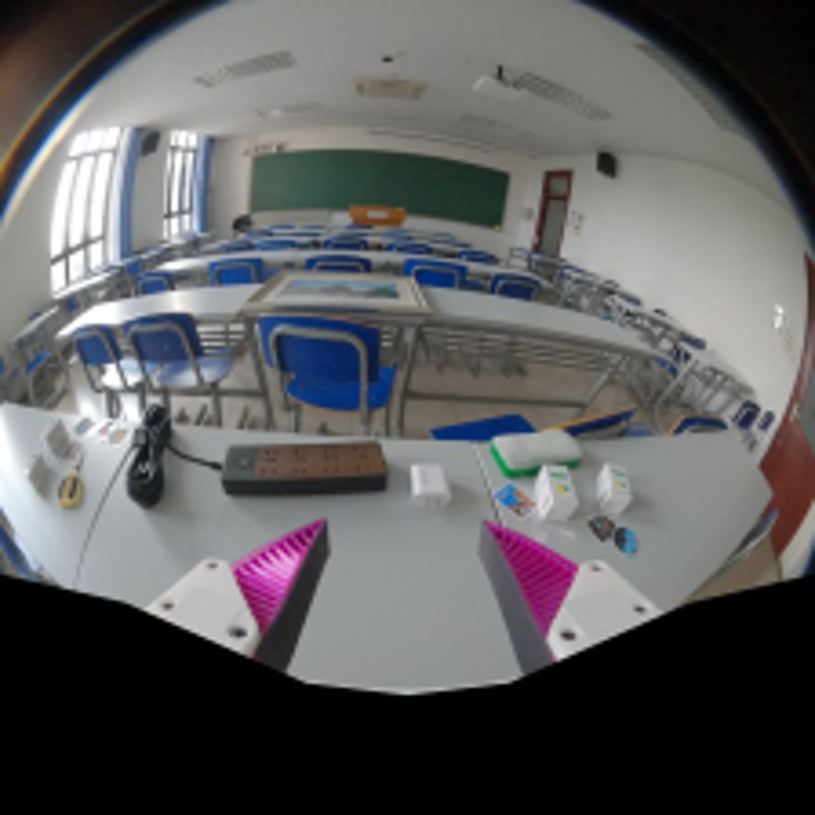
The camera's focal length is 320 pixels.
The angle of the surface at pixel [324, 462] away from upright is 88 deg.
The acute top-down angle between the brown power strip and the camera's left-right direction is 12 deg.
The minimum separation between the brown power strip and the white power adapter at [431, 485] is 4 cm.
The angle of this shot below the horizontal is 36 deg.
